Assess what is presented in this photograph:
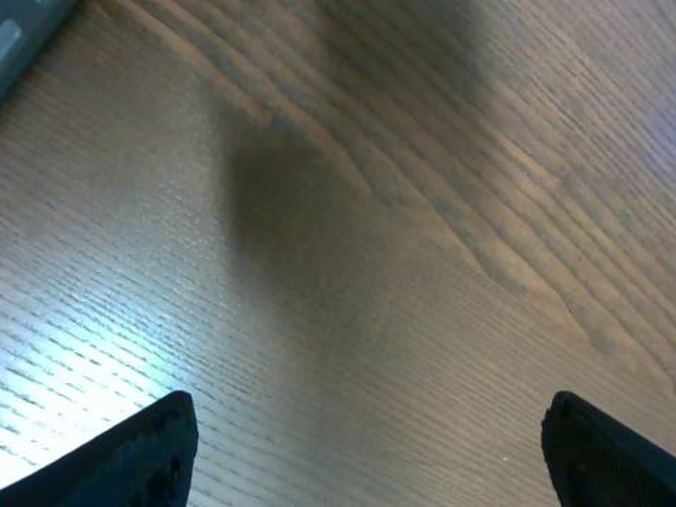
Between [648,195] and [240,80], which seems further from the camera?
[648,195]

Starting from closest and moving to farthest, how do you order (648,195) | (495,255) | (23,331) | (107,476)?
(107,476) → (23,331) → (495,255) → (648,195)

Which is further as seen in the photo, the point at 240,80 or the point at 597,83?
the point at 597,83

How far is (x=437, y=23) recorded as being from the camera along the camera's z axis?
232 mm

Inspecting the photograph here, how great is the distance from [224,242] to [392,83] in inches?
4.47

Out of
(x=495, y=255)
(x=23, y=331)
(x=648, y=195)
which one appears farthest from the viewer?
(x=648, y=195)

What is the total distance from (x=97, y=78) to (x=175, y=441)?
0.164 metres

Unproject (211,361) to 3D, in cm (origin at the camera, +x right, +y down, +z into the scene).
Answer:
(-5.8, 5.0, 21.4)

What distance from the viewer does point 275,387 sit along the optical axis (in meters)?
0.222

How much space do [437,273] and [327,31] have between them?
132 millimetres

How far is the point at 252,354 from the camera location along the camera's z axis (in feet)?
0.716

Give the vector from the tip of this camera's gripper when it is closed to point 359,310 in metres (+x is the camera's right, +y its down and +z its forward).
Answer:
(0.006, -0.005, 0.135)

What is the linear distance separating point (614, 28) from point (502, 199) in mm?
128

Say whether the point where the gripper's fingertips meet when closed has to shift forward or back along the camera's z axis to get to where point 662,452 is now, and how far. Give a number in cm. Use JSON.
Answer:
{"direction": "back", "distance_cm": 3.0}

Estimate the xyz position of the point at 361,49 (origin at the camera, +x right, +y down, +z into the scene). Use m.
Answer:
(0.012, -0.100, 0.223)

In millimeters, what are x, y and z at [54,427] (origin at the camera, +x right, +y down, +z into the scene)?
(-120, 74, 200)

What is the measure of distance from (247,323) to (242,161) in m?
0.075

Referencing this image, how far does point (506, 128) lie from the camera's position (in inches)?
9.65

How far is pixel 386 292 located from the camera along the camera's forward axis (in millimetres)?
233

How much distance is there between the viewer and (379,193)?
22.9cm

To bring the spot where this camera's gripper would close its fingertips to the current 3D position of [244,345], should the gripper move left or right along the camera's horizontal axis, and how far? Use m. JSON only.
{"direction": "left", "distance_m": 0.048}

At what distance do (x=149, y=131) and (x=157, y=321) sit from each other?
0.273ft

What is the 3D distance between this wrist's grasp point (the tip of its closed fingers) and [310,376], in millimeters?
135

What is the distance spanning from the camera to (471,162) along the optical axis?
0.790 ft

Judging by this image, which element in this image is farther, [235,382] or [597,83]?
[597,83]

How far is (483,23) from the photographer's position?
0.238m

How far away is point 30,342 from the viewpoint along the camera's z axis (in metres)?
0.196
